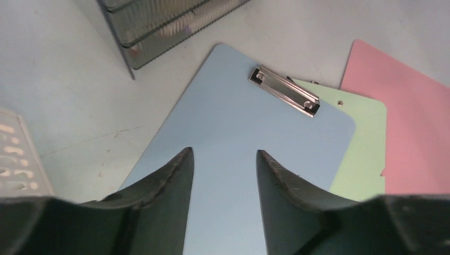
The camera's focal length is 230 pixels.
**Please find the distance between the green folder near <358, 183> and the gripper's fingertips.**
Close to 23.3 centimetres.

